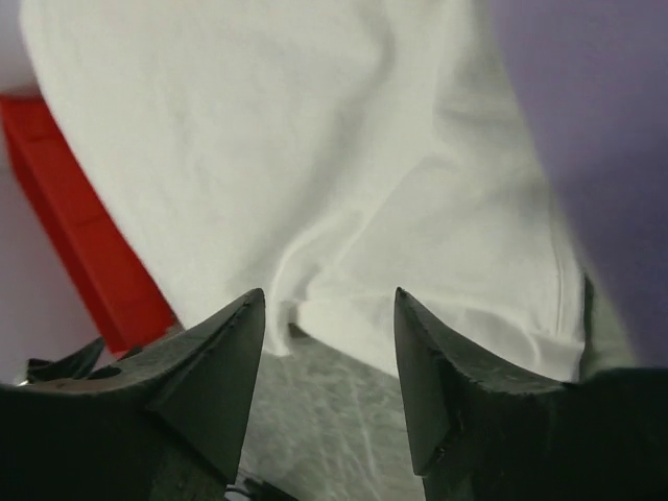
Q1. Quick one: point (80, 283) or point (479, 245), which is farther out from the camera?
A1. Point (80, 283), by depth.

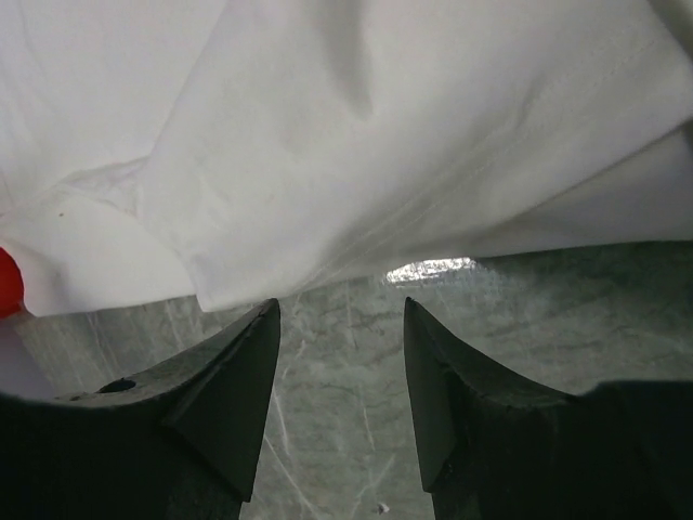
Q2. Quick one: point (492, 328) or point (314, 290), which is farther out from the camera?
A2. Point (314, 290), by depth.

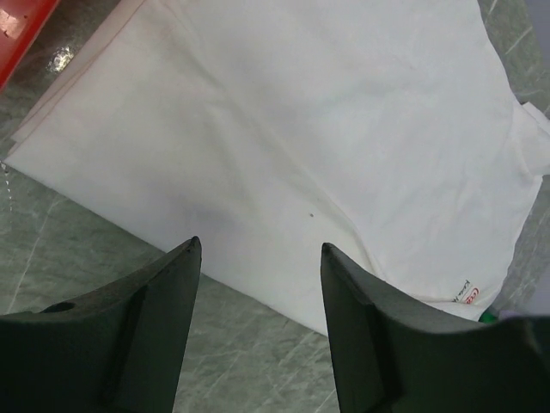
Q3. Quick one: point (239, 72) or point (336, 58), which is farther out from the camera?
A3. Point (336, 58), by depth.

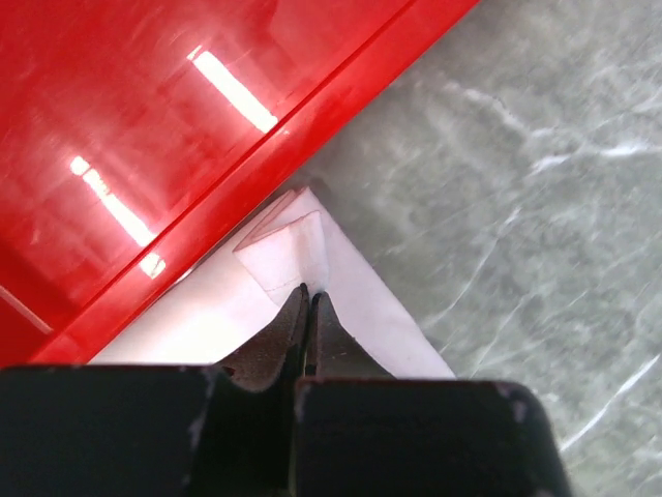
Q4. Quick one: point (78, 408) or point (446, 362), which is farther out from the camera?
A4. Point (446, 362), by depth.

